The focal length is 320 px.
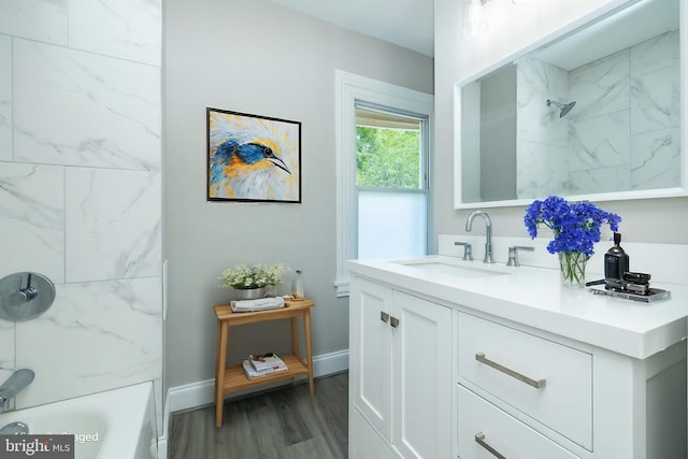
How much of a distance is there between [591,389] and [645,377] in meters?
0.08

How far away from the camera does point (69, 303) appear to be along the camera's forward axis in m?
1.21

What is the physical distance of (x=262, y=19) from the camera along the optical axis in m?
2.11

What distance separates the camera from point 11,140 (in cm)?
112

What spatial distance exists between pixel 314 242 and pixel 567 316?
5.91 ft

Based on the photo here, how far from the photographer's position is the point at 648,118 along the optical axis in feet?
3.27

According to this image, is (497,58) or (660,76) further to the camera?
(497,58)

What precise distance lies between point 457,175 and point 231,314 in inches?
57.1

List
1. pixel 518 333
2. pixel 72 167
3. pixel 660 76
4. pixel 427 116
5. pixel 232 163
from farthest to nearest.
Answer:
pixel 427 116 > pixel 232 163 > pixel 72 167 > pixel 660 76 > pixel 518 333

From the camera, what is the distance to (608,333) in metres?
0.54

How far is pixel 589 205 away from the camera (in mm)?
857

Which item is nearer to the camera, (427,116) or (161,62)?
(161,62)

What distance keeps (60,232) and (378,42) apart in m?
2.42

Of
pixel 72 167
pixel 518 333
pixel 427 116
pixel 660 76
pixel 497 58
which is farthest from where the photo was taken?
pixel 427 116

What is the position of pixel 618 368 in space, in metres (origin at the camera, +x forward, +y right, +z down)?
(0.54, 0.47, 0.24)

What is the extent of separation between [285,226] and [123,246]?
103cm

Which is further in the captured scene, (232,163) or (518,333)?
(232,163)

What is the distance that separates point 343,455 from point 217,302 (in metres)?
1.11

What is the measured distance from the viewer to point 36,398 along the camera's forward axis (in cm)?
116

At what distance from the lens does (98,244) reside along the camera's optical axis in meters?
1.25

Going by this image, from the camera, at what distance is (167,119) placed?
5.97ft

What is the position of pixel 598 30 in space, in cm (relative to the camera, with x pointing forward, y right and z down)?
(112, 89, -70)

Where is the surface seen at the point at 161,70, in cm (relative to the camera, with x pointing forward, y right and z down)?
(140, -80, -70)
